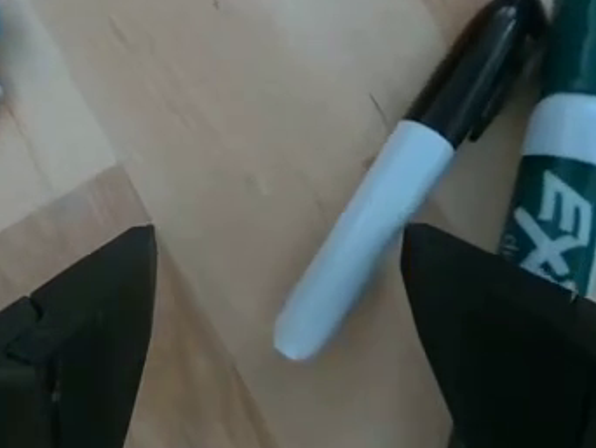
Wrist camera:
**Question:** If the dark green marker seen at (570,135) were mistakenly moved to exactly where the black-capped marker seen at (405,168) is, would it shift to the right or left?
[A] right
[B] left
**Answer:** B

**Question:** Suppose something hits the dark green marker seen at (570,135) on the side next to the black-capped marker seen at (405,168). Does the dark green marker seen at (570,135) move right or left in the image?
[A] left
[B] right
**Answer:** B

